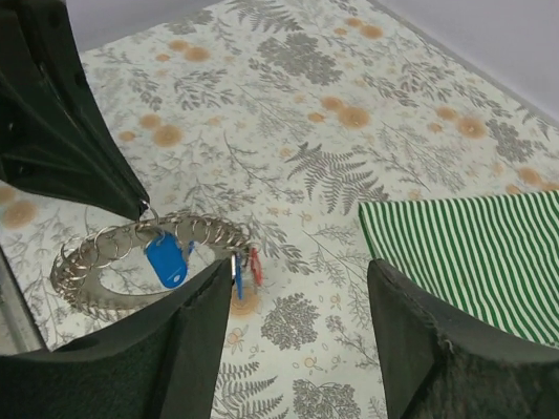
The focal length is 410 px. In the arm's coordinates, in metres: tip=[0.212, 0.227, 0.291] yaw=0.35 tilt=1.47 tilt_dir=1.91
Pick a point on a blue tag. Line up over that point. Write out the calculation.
Blue tag: pixel (163, 252)
Spot straight below the gripper: (294, 406)
Offset right in the image: about -0.088 m
Offset up in the image: about 0.063 m
Image right, in the arm's axes = (cos(yaw), sin(yaw)) = (cos(0.35), sin(0.35)) = (0.939, 0.343)
Image up, in the arm's axes = (-sin(yaw), cos(yaw)) = (-0.343, 0.939)
Move = offset right * image right + offset up * image up = -0.088 * (0.939, 0.343) + 0.063 * (-0.343, 0.939) = (-0.104, 0.029) m
Target = tip + move = (0.212, 0.227) + (-0.104, 0.029) = (0.108, 0.256) m
Distance to move = sqrt((-0.104)^2 + 0.029^2) = 0.108 m
Lined up already (within 0.02 m)? 0.108 >= 0.02, so no
